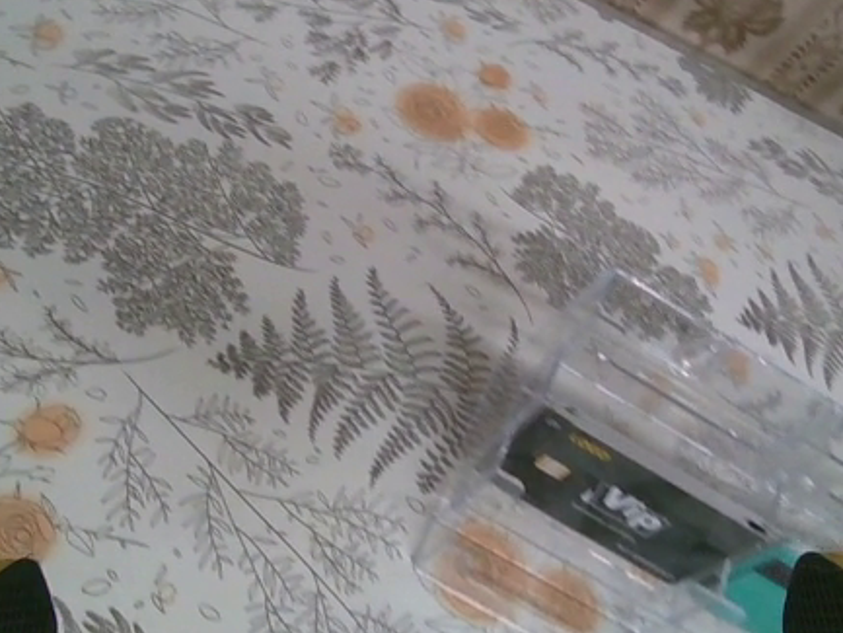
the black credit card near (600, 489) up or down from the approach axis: down
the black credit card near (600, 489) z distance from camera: 28.0 cm
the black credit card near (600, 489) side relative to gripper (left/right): right
